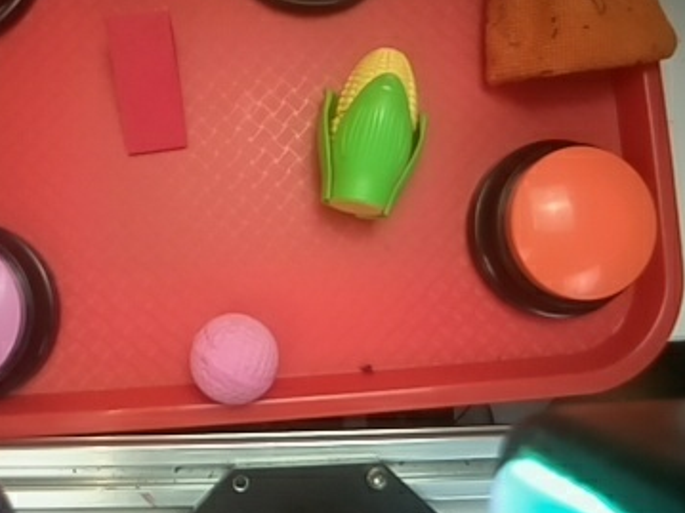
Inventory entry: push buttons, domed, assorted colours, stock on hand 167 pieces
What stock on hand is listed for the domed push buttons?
167 pieces

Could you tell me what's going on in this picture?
A red tray is seen from above with a toy corn cob, a pink ball, a flat reddish rectangle, an orange cloth-like item and some round domed buttons on it. Below the tray there is a metal rail, and a dark object with a glowing teal part shows at the bottom right.

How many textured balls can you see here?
Just one

quick q: point (672, 166) farther from cam than the corn cob located at (373, 138)?
Yep

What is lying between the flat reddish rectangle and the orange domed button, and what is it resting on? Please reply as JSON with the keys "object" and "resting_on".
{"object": "toy corn cob", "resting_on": "red tray"}

